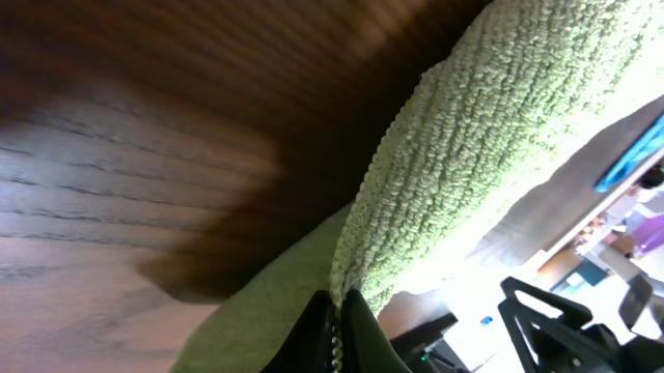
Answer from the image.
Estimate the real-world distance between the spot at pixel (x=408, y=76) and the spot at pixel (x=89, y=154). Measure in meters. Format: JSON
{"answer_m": 0.089}
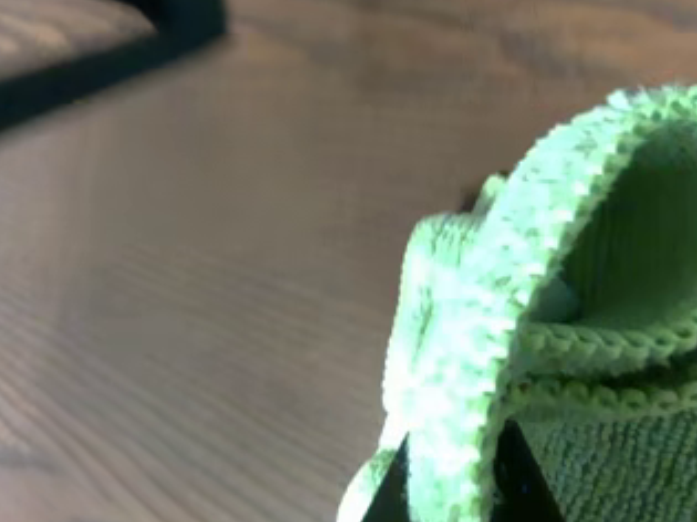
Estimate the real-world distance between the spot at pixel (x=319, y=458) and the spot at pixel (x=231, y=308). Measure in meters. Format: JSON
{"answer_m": 0.065}
